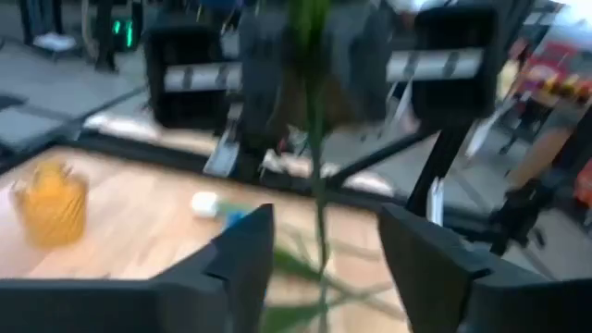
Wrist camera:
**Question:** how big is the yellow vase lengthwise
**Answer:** About 10.8 centimetres, I think.

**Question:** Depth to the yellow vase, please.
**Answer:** Approximately 35.0 centimetres.

